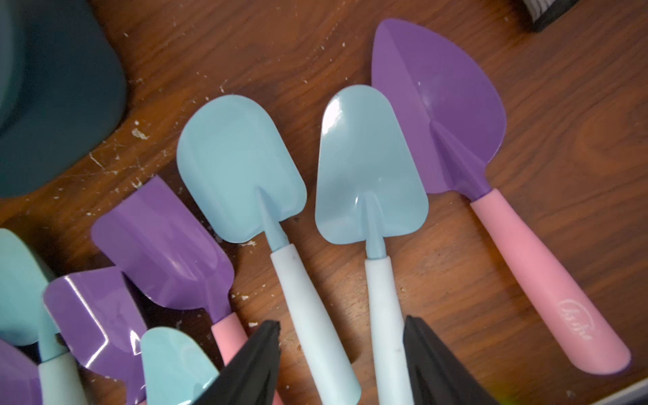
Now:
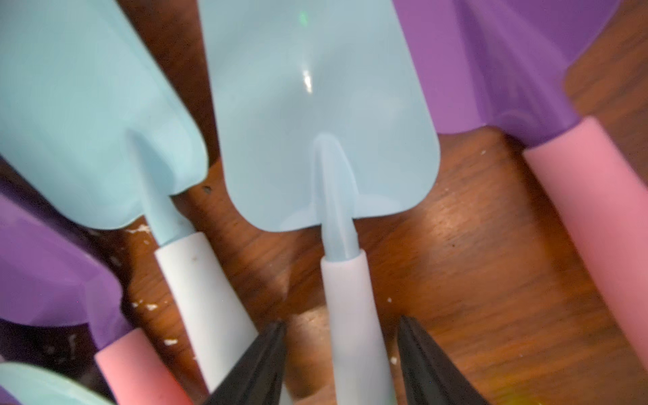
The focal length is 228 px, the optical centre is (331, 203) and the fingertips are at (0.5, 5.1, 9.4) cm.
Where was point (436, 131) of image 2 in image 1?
[426, 192]
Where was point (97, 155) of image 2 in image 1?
[238, 199]
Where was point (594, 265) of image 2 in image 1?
[513, 266]
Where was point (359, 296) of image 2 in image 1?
[387, 280]
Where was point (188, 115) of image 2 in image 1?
[299, 177]
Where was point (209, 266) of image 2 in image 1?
[300, 263]
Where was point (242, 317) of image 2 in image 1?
[317, 295]
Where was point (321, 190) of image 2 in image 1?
[366, 220]
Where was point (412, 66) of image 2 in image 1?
[412, 160]
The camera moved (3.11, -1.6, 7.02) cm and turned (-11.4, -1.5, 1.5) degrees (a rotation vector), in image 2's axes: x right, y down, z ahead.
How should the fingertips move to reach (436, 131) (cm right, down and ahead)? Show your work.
Match in image 1: (426, 192)
Lens distortion: small, but non-square pixels can throw off triangulation
Depth ~ 8.3 cm
Right of the camera ~ 3.8 cm
Down from the camera ~ -2.4 cm
From the fingertips = (right, down, depth) - fingertips = (3.8, -2.4, 8.3) - (0.5, 5.1, 9.4) = (3.3, -7.5, -1.1) cm
Would the fingertips close on that exact spot? no
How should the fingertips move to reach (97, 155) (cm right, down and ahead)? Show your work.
Match in image 1: (238, 199)
Lens distortion: small
With the camera's turn undone = (238, 199) rotated by (11.4, 1.5, -1.5) degrees = (242, 156)
Parallax in x = 242 - 97 = 145 px
Pixels from centre = 242 - 331 = -89 px
Depth = (focal length * move right - pixels from centre * move ahead) / parallax = (228 * 3.11 - (-89) * 7.02) / 145 = (709.08 - (-624.78)) / 145 = 1333.86 / 145 = 9.2 cm
Right of the camera ~ -9.5 cm
Down from the camera ~ -1.8 cm
From the fingertips = (right, down, depth) - fingertips = (-9.5, -1.8, 9.2) - (0.5, 5.1, 9.4) = (-10.0, -6.9, -0.2) cm
Would the fingertips close on that exact spot? no
